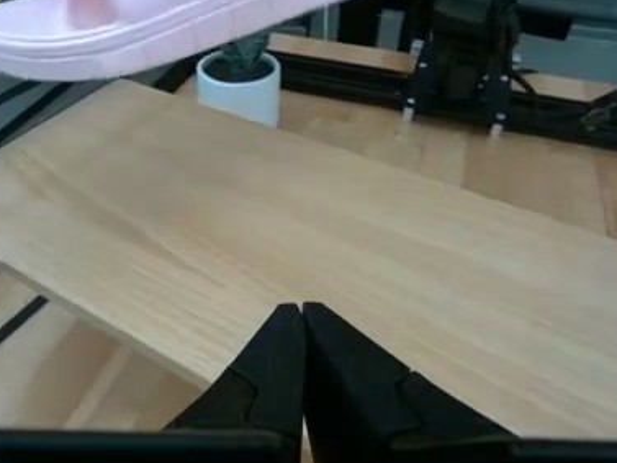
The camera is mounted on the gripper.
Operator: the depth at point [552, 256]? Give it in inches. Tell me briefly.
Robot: From the lens, point [552, 256] is about 12.5 inches away.
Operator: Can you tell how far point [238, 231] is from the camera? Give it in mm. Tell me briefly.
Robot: Measured from the camera, point [238, 231] is 310 millimetres away.
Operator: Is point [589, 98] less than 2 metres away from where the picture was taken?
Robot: Yes
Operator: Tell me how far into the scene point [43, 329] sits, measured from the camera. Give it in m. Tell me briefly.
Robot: The estimated depth of point [43, 329] from the camera is 0.417 metres.
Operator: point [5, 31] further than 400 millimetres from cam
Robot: No
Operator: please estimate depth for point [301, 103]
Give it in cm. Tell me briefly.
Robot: In this image, the depth of point [301, 103] is roughly 73.0 centimetres.
